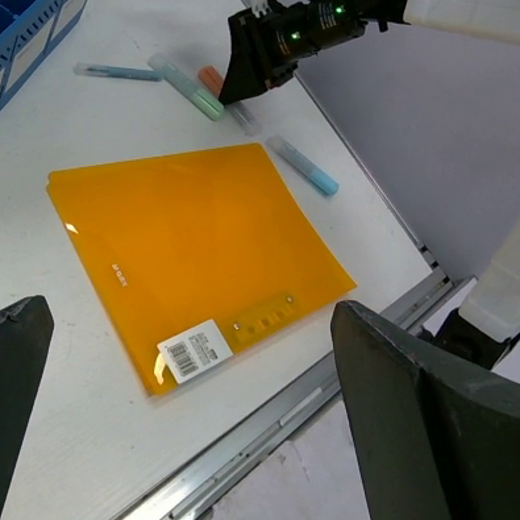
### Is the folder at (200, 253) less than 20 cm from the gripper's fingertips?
no

